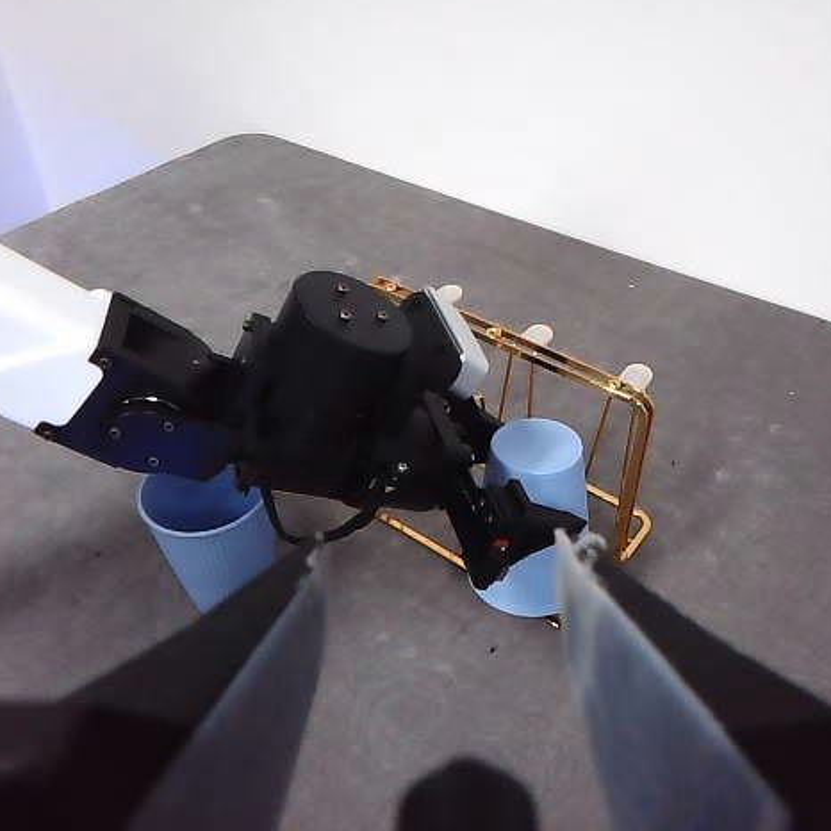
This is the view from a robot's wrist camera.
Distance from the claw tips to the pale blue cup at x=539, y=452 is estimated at 33.4 centimetres.
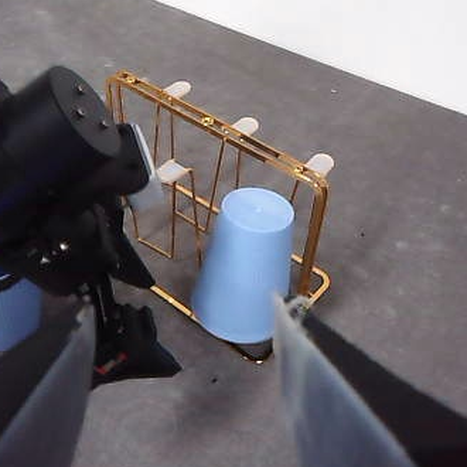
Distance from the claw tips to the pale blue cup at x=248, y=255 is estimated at 33.8 centimetres.
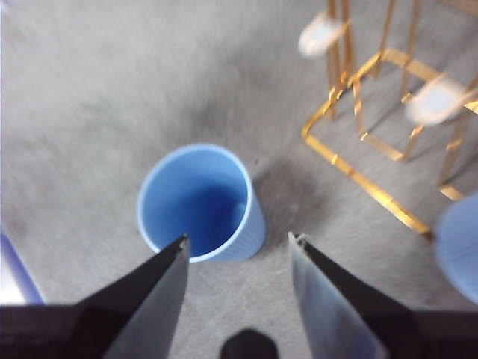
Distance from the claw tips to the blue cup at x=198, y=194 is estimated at 16.7 centimetres.
